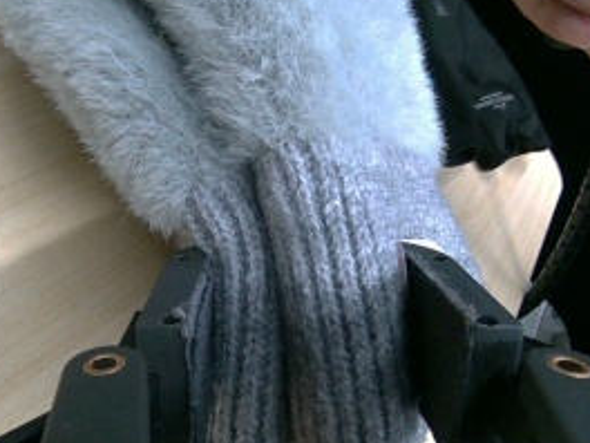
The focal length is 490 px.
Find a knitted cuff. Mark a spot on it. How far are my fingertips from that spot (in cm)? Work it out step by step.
Where the fingertips would meet: pixel (305, 285), depth ~ 11.4 cm
Knitted cuff: pixel (331, 227), depth ~ 8.8 cm
Forward = object depth - fingertip depth = 8.8 - 11.4 = -2.6 cm
Right of the fingertips ~ 0.3 cm
Down from the fingertips ~ -1.2 cm
Total distance = sqrt(forward**2 + right**2 + down**2) = sqrt((-2.6)**2 + 0.3**2 + (-1.2)**2) = 2.9 cm
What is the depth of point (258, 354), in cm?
8.9
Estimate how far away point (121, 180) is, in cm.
10.0
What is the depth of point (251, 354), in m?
0.089
